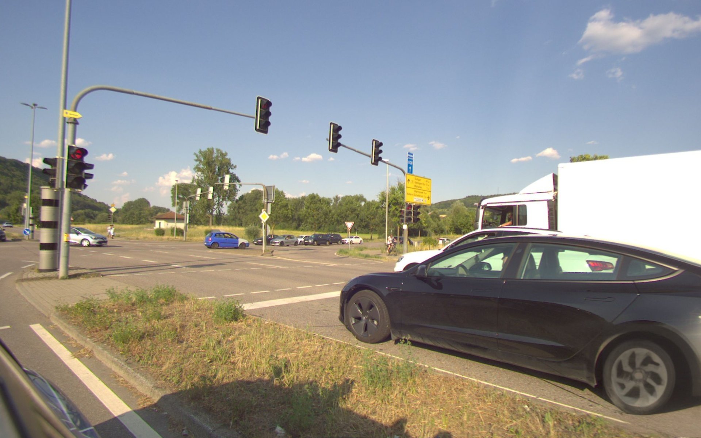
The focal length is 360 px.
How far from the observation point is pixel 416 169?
72.3 ft

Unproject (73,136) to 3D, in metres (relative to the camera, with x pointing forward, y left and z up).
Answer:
(9.80, 7.32, 2.12)

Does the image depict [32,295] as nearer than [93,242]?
Yes

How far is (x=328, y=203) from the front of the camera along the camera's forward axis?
7084 centimetres

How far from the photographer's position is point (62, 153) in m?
11.2

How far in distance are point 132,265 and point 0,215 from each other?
202ft

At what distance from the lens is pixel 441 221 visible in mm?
59856

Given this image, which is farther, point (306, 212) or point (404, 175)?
point (306, 212)

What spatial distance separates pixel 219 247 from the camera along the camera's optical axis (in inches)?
1237

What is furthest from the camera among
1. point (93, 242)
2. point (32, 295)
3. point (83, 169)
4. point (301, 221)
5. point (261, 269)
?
point (301, 221)

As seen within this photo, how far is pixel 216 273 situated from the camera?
12.7 metres

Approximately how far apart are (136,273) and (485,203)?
11.3 m

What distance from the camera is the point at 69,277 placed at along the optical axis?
9921 millimetres

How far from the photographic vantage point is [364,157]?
19156mm

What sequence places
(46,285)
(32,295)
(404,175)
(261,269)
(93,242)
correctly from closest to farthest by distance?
(32,295) < (46,285) < (261,269) < (404,175) < (93,242)

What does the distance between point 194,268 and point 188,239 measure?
38880 mm

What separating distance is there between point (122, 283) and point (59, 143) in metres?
5.12

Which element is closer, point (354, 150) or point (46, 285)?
point (46, 285)

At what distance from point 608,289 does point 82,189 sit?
465 inches

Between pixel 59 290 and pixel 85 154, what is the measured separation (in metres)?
3.59

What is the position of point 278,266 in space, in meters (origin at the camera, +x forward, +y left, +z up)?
(16.87, 3.11, -2.22)

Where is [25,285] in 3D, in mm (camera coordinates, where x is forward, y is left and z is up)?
(8760, 7696, -1597)

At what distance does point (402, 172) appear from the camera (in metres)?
22.0
